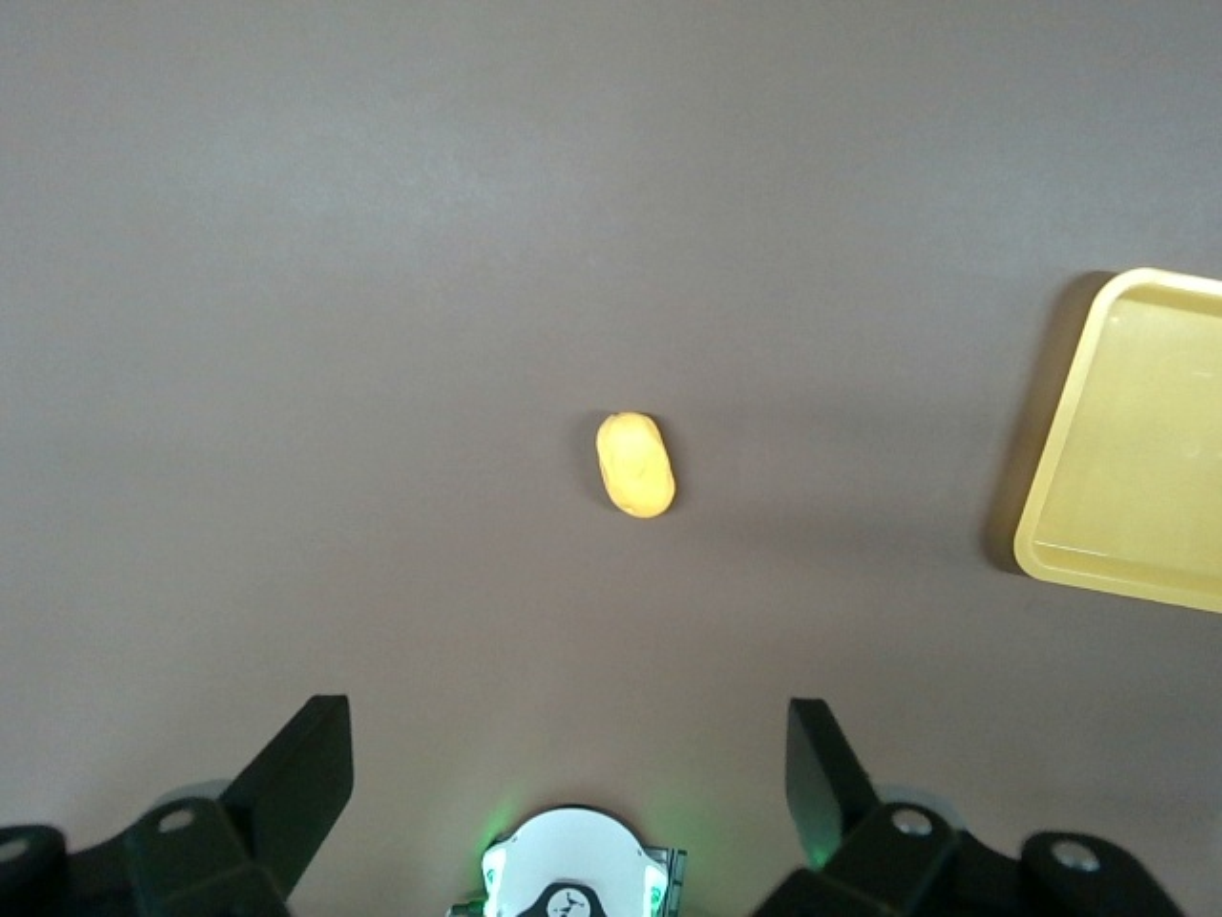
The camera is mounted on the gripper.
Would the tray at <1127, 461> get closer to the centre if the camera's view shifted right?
yes
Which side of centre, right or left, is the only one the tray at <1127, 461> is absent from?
left
